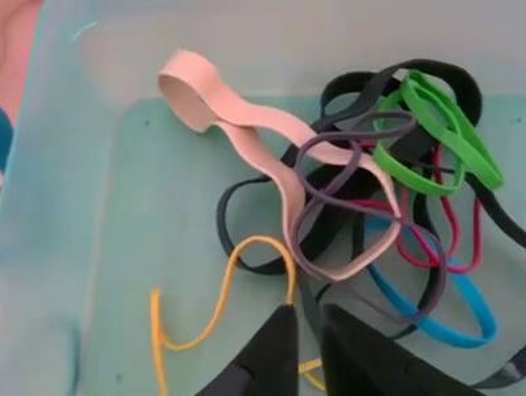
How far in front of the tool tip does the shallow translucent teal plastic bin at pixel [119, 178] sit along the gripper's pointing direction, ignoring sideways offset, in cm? Around 12.2 centimetres.
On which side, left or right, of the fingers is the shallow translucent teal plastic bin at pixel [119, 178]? Left.
